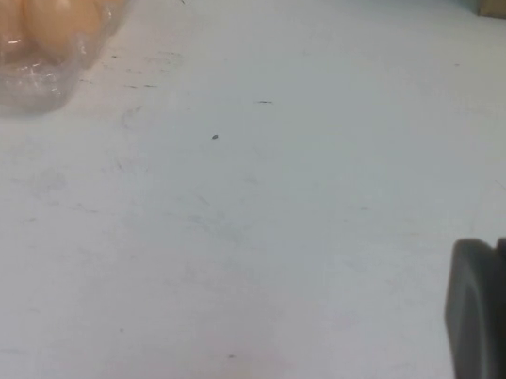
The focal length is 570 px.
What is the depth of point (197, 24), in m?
0.45
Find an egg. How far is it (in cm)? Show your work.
Location: (60, 11)
Endpoints: (27, 23), (95, 6)
Span in the image = √((95 - 27)² + (23 - 6)²) = 70 px
Physical span ≈ 4.6 cm
Distance = focal length × physical span / span in the image = 570 × 4.6 / 70 = 37.5 cm
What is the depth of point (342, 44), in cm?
42.0
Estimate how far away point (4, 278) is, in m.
0.27
